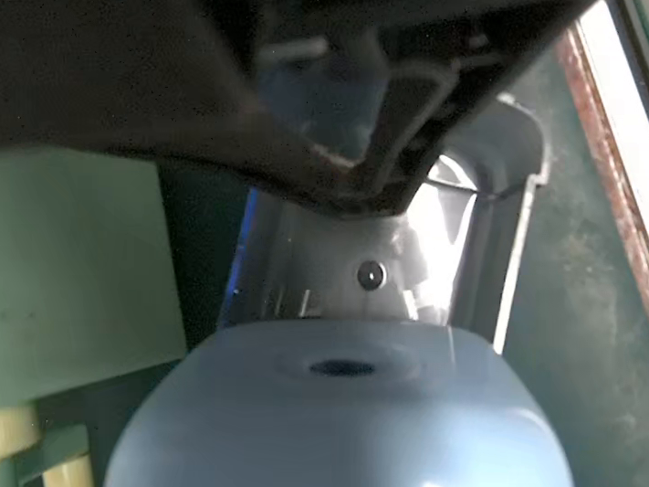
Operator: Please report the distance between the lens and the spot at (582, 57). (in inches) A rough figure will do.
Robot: 5
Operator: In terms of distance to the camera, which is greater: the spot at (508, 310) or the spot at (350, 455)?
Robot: spot at (508, 310)
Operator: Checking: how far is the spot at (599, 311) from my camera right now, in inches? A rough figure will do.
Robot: 5
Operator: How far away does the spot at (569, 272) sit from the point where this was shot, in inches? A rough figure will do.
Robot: 5
